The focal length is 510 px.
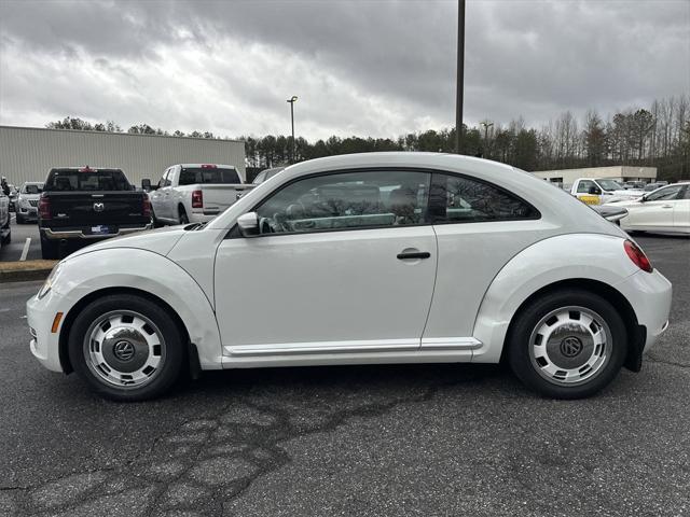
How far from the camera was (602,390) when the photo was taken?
3.44 m

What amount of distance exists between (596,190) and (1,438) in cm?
1891

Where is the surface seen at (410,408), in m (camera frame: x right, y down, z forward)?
(0.42, 0.96, 3.27)

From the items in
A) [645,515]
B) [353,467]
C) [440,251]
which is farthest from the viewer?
[440,251]

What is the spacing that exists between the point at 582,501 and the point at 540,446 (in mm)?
486

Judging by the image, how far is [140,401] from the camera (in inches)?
133

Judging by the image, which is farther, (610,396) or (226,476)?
(610,396)

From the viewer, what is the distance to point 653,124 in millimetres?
76750

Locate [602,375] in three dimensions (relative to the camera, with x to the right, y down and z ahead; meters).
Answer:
(1.66, 0.76, 3.31)

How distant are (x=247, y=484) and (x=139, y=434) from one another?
89 centimetres

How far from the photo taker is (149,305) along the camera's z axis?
3281mm

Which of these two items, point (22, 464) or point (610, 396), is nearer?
point (22, 464)

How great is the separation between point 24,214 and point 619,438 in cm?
2187

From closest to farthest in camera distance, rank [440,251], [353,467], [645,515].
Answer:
1. [645,515]
2. [353,467]
3. [440,251]

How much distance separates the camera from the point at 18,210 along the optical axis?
1977 cm

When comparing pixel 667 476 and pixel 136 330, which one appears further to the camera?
pixel 136 330

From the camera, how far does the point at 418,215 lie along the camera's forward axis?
3.33 m

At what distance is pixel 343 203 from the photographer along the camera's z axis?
3.38 metres

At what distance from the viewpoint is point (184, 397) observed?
3467 mm

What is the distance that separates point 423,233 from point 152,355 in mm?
1933

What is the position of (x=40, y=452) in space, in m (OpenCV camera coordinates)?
(-1.66, 1.06, 2.79)

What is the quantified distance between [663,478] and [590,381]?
89 centimetres

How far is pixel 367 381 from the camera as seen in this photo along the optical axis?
3725 millimetres
